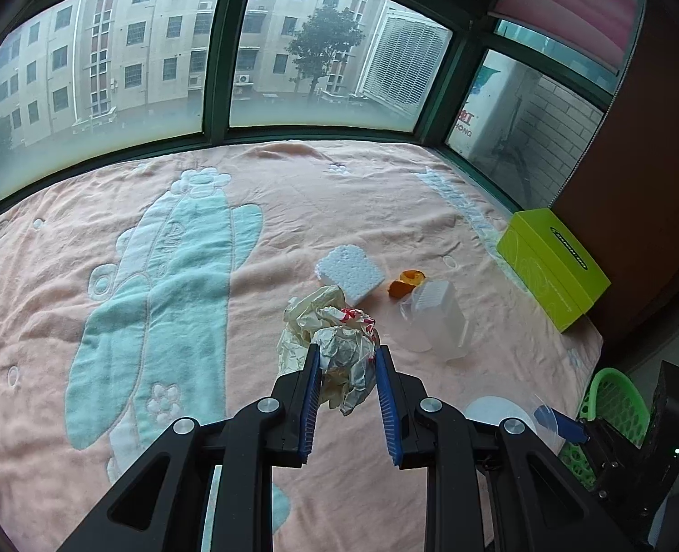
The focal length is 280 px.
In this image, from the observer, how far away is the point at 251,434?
6.5cm

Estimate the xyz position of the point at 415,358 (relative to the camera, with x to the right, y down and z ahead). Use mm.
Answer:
(79, 85, 275)

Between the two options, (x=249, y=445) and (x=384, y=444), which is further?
(x=384, y=444)

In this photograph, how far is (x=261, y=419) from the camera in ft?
0.23

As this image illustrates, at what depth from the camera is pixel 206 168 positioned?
42.3cm

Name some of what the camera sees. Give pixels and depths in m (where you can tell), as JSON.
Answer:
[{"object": "orange peel", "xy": [408, 283], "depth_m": 0.300}, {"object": "clear container", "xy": [437, 319]}, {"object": "pink blanket", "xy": [210, 178], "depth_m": 0.405}, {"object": "white foam block", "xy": [351, 269], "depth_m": 0.303}]

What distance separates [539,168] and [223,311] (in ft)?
4.29

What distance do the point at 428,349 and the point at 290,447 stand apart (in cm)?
24.8

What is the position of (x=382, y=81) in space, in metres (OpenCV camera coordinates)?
(0.109, -0.508, 0.594)

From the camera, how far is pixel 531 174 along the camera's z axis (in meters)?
0.98

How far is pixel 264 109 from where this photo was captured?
0.52 metres

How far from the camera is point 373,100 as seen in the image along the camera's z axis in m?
0.63

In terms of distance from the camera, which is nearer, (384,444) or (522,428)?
(522,428)

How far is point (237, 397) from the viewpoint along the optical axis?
0.21 meters

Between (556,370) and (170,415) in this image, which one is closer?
(170,415)

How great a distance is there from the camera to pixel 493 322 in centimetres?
33.4

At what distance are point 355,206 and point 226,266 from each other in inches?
8.91

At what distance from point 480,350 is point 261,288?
264mm
